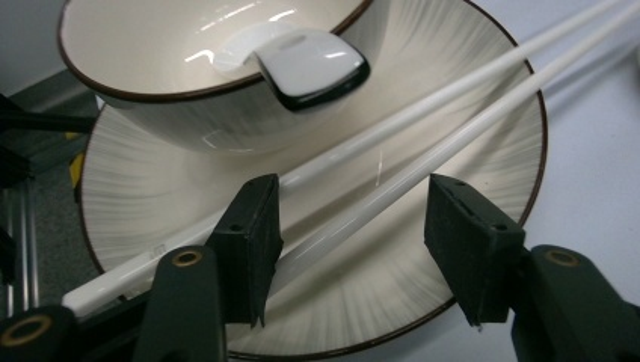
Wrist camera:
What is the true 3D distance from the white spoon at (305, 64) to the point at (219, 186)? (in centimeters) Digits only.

9.9

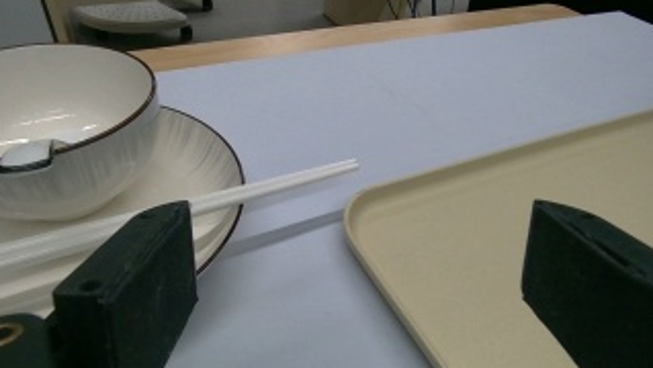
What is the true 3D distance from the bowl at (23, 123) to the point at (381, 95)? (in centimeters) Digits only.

26.7

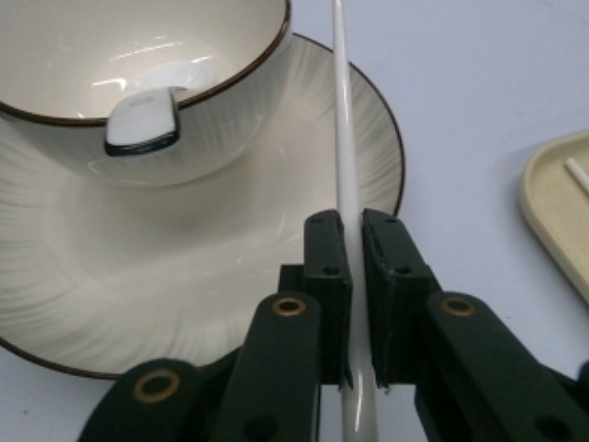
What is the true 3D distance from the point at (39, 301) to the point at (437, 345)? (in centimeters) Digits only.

14.4

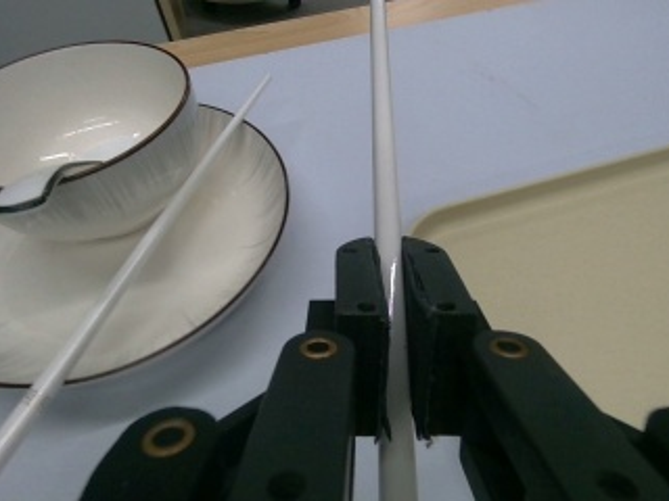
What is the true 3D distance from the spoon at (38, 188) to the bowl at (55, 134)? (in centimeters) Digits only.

11.8

